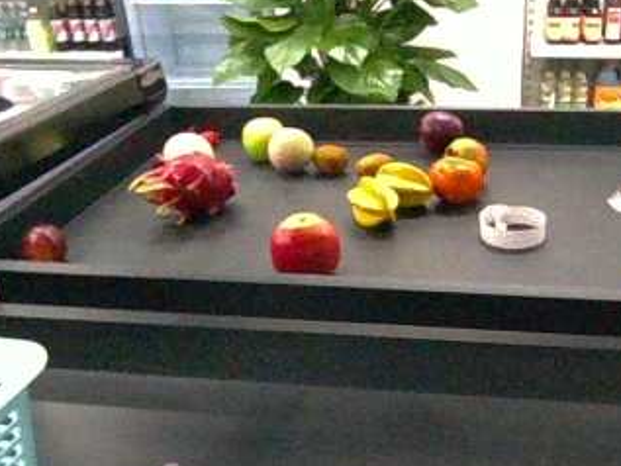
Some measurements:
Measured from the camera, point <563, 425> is 73 cm away.
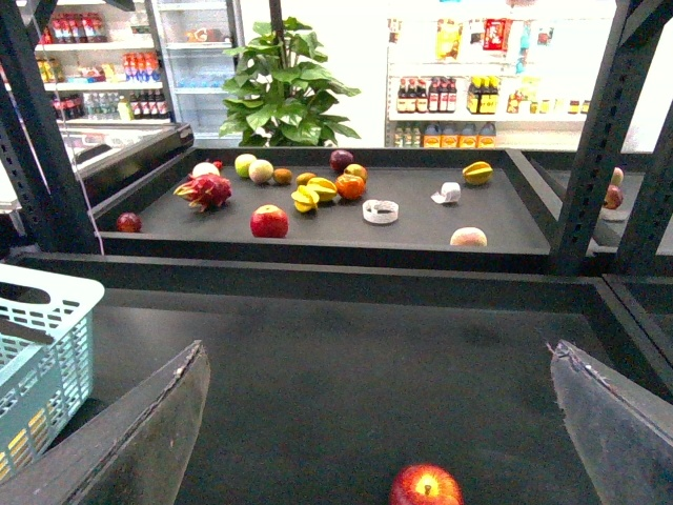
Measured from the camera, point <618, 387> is 8 cm away.
